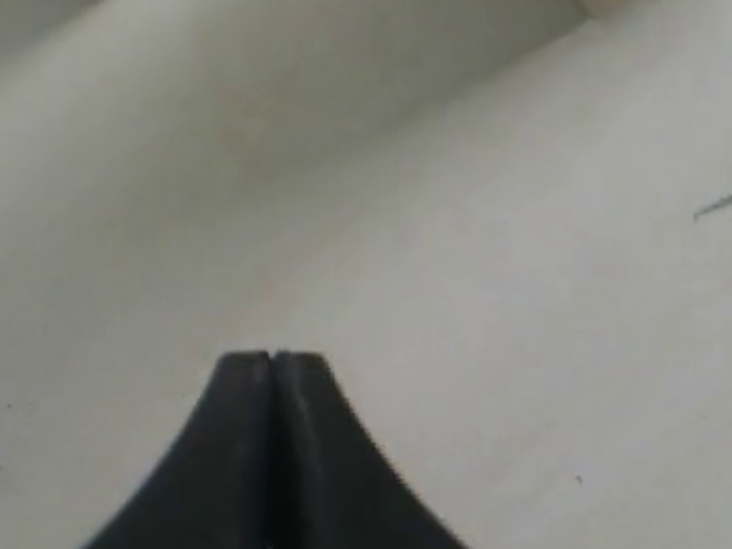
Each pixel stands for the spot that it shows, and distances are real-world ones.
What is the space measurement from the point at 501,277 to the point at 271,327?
67mm

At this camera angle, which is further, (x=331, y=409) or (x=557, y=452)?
(x=557, y=452)

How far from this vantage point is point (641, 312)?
27.5cm

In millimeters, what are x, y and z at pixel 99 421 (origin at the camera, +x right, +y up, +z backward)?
(-76, -42, -262)

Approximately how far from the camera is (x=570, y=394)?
274mm

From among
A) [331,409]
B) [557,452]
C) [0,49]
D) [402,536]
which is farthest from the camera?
[557,452]

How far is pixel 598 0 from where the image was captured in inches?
10.16

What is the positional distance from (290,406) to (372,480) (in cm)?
1.6

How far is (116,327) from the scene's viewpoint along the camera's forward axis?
0.261m

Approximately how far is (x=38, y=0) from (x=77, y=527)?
151 mm

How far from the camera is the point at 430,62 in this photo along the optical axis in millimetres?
266

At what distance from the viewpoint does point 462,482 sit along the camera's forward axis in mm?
272

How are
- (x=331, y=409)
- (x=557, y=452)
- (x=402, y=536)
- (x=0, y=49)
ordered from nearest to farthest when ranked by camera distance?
(x=402, y=536) < (x=331, y=409) < (x=0, y=49) < (x=557, y=452)

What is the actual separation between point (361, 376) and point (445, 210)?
2.10 inches

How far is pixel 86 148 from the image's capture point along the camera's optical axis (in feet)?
0.845

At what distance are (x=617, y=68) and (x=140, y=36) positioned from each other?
0.139m

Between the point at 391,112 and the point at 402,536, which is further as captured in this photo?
the point at 391,112

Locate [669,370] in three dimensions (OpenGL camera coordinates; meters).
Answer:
(0.085, -0.026, -0.277)

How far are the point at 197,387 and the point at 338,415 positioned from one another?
17.1 centimetres

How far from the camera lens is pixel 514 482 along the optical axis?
274 mm

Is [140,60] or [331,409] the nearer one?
[331,409]

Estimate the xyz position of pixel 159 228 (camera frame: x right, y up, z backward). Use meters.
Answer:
(-0.059, 0.013, -0.261)

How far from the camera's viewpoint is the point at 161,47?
0.848ft
